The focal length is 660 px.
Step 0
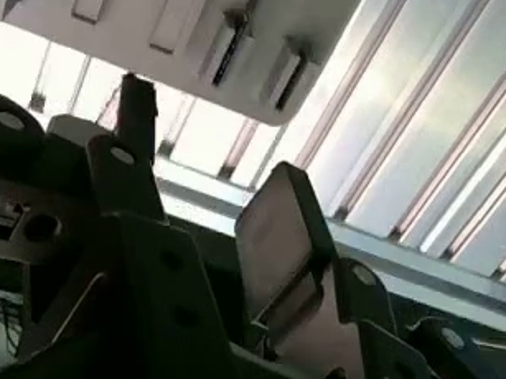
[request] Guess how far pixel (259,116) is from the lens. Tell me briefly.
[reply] Somewhere near 35.6cm.
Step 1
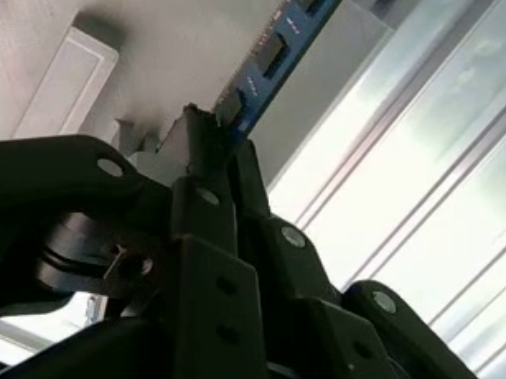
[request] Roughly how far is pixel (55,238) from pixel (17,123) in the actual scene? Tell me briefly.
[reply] Looks like 12.4cm.
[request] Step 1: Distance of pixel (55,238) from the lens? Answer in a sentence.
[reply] I'd estimate 10.7cm.
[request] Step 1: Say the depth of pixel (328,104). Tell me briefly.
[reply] Depth: 23.3cm.
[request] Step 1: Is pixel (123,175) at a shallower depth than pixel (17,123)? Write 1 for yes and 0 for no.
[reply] 1
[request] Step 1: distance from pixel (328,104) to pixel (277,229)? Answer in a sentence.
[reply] I'd say 11.1cm.
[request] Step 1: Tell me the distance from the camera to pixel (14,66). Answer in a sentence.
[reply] I'd estimate 20.8cm.
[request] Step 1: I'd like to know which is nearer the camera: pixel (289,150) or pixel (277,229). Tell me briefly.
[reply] pixel (277,229)
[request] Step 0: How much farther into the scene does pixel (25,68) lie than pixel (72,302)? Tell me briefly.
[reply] Looks like 25.7cm.
